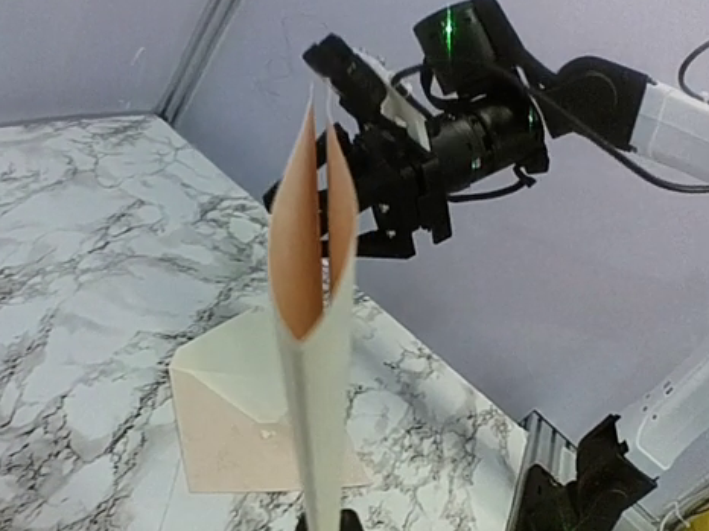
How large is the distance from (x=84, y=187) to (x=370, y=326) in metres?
0.363

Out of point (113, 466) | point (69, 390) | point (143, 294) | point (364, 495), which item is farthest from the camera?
point (143, 294)

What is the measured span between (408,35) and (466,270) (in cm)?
31.7

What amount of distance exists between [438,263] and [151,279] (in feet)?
1.249

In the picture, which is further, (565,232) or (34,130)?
(565,232)

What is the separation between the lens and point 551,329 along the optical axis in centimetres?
64.7

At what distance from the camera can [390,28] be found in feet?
2.059

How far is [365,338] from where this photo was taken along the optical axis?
0.581 meters

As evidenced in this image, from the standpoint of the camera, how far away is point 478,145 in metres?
0.345

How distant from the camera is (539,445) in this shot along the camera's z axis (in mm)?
622

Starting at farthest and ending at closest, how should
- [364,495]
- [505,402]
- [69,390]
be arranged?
[505,402] > [364,495] > [69,390]

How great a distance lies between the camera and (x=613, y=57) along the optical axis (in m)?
0.527

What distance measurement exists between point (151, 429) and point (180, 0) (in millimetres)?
582

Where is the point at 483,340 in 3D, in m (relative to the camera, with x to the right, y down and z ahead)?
(0.176, 0.102, 0.685)

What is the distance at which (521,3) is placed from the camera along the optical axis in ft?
1.815

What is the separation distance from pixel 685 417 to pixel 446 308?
14.54 inches

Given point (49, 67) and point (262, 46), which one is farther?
point (262, 46)

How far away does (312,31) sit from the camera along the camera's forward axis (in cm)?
66.9

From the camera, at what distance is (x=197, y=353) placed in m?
0.422

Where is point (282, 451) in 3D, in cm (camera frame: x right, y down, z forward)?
(-5.7, 14.9, 39.3)

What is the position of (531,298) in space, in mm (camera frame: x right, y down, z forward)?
(233, 44, 648)

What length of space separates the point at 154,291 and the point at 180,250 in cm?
7.7

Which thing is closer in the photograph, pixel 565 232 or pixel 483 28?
pixel 483 28
